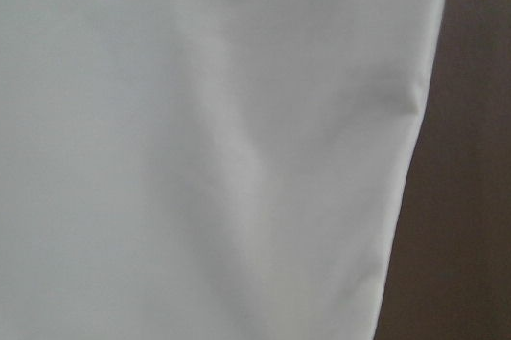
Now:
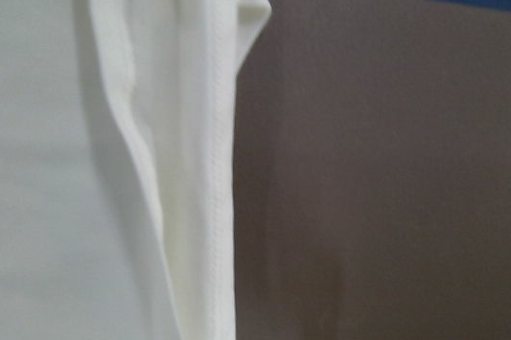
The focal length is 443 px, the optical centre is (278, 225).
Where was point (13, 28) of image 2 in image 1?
out of view
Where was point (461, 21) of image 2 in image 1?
out of view
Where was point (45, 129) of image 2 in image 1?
out of view
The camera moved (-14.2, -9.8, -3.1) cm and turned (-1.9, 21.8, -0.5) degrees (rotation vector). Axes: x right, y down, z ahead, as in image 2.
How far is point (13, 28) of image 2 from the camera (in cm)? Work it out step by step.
Match in image 1: out of view, so can't triangulate
Depth by eye ≈ 17.5 cm
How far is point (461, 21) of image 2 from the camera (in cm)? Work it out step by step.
Match in image 1: out of view, so can't triangulate
Depth by eye ≈ 21.4 cm
